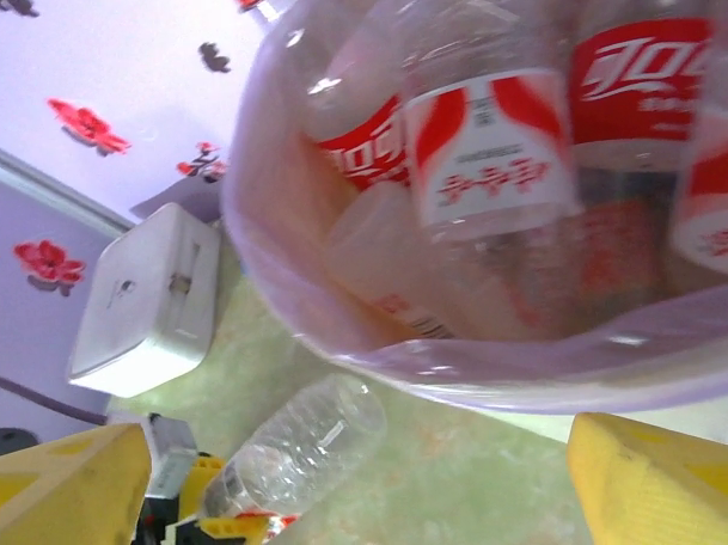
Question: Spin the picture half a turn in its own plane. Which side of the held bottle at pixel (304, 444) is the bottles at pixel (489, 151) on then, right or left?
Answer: left

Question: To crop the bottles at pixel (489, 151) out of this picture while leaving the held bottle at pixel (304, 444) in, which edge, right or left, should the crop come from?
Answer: right

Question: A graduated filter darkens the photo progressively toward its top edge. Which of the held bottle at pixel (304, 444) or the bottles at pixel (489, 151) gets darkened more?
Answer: the bottles

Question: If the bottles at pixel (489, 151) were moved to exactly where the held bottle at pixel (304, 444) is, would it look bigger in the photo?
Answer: no

